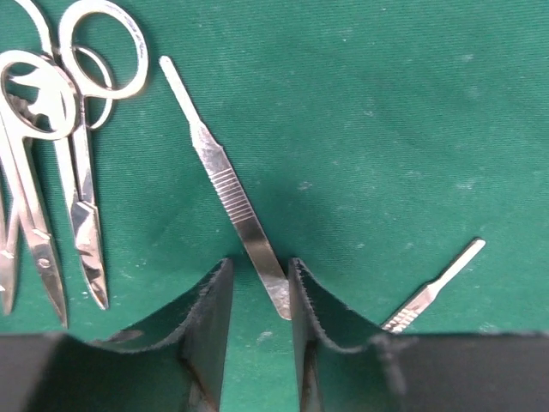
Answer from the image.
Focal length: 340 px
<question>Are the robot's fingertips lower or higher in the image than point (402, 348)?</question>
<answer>Higher.</answer>
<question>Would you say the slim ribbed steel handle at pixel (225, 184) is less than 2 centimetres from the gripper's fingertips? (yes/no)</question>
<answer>No.</answer>
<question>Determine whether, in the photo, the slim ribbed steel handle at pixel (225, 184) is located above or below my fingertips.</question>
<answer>Above.</answer>
